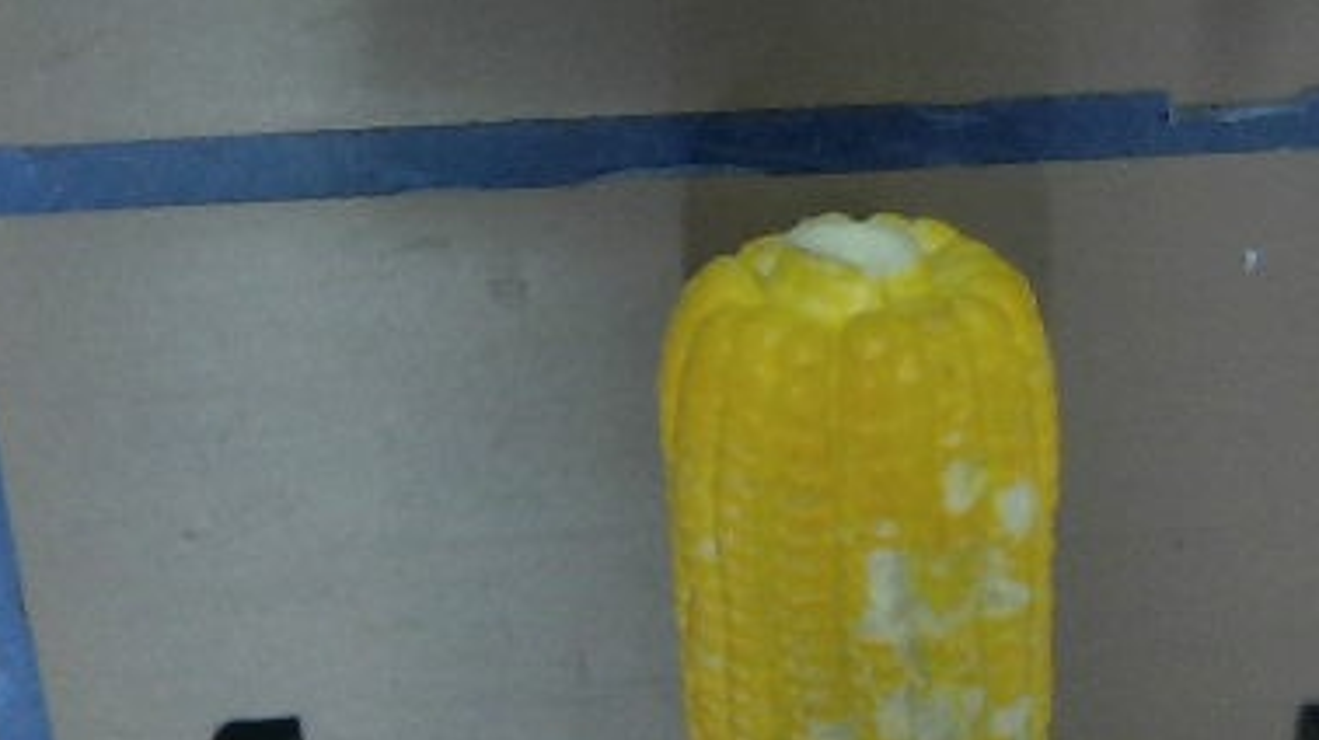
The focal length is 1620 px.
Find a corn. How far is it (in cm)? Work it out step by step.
Position in the image: (856, 382)
Opposite edges: (678, 609), (1048, 609)
Size in the image = 1048 − 678 = 370 px
Physical size ≈ 4.7 cm
Depth = focal length × physical size / size in the image = 1620 × 4.7 / 370 = 20.6 cm
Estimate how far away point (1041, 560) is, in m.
0.204
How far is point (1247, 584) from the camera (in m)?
0.254
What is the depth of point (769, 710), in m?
0.205
